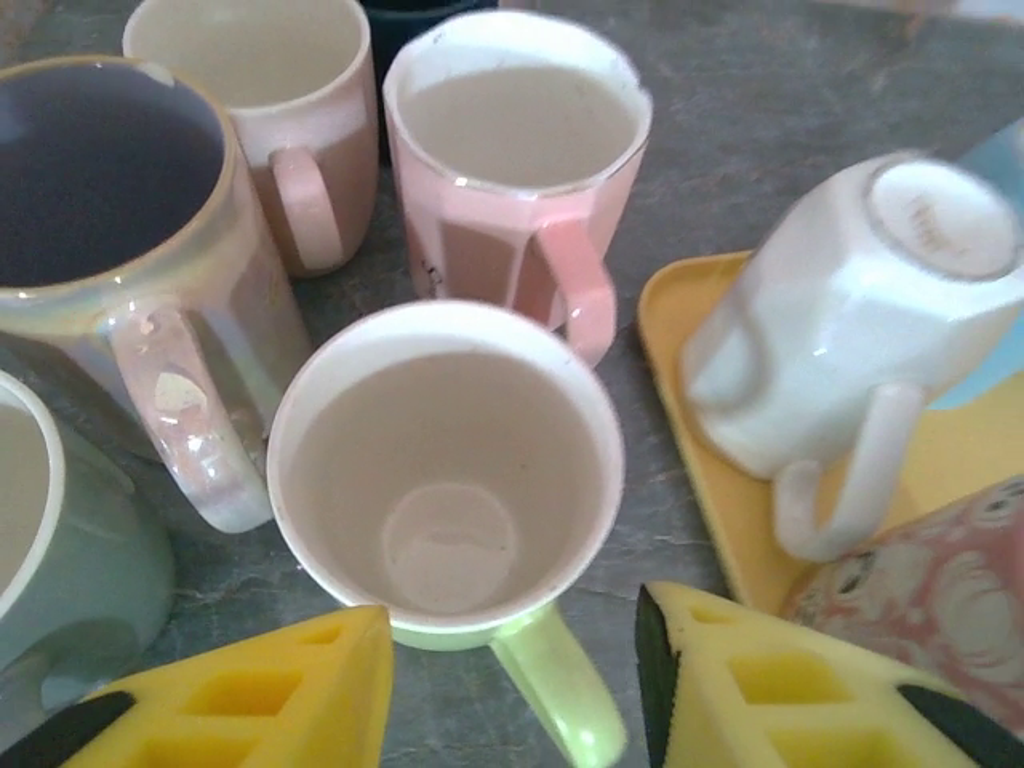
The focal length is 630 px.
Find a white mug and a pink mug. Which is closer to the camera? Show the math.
White mug: at (884, 288), depth ~ 17.2 cm
Pink mug: at (517, 112), depth ~ 20.9 cm
Depths: 17.2 < 20.9
Answer: white mug
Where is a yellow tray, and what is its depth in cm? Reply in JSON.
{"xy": [965, 448], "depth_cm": 27.2}
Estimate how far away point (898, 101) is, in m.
0.39
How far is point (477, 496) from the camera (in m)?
0.24
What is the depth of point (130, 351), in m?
0.15
